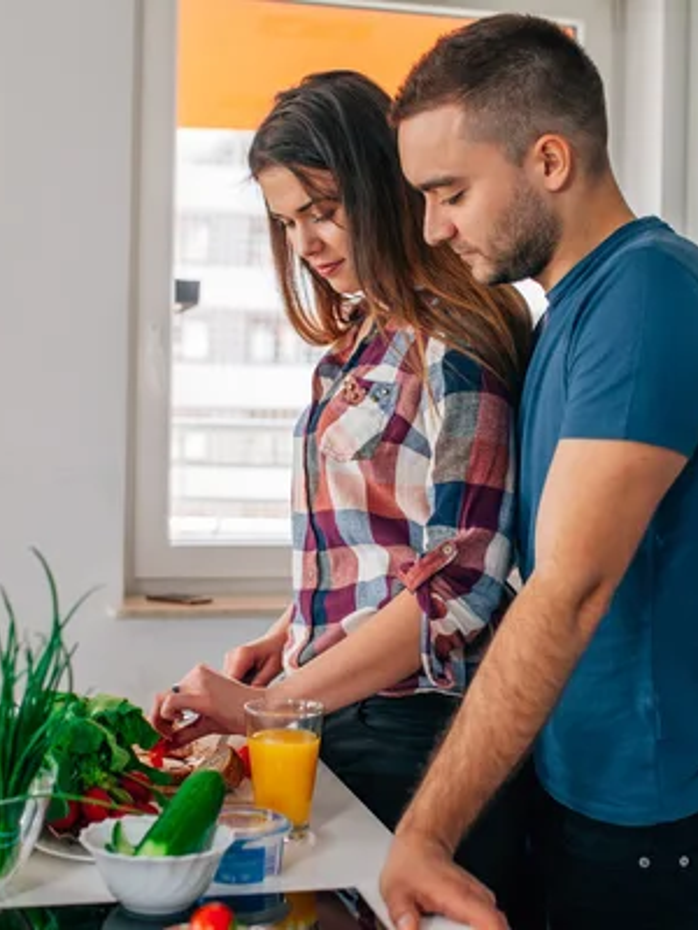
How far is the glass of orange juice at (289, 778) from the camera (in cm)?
126.4
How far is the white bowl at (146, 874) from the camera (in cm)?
101.7
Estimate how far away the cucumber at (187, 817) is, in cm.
103.8
